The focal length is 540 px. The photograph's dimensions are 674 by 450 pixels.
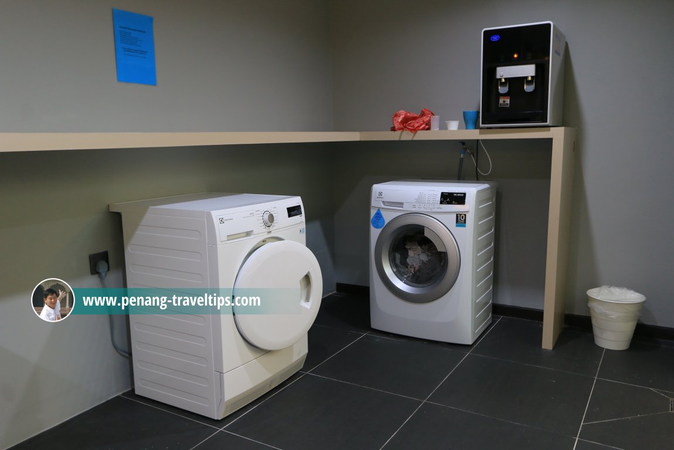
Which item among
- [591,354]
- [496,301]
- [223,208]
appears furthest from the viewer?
[496,301]

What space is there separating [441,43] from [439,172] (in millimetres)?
783

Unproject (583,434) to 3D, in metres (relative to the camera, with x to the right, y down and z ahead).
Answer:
(0.92, 0.78, 2.02)

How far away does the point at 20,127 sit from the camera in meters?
1.92

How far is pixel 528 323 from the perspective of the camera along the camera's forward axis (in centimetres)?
320

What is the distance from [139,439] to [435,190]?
1760mm

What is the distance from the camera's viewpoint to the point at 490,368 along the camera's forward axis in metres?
2.61

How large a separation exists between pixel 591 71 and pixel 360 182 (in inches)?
60.9

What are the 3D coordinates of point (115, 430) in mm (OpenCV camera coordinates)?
(-859, 794, 2088)

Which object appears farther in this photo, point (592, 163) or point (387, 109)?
point (387, 109)

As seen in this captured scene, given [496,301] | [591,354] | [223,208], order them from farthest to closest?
[496,301] → [591,354] → [223,208]

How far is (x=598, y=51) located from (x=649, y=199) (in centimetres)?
83

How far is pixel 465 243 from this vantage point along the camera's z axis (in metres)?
2.72

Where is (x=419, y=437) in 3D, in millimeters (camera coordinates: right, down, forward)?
(308, 795, 2014)

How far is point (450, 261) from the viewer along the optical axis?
9.02ft

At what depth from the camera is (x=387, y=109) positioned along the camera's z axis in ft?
11.6

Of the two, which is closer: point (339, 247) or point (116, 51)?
point (116, 51)

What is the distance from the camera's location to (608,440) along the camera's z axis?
197cm

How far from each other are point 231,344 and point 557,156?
175 cm

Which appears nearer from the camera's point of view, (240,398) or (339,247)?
(240,398)

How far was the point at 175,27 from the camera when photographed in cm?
249

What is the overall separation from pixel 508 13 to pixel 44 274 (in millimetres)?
2707

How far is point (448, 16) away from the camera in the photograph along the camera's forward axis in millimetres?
3238
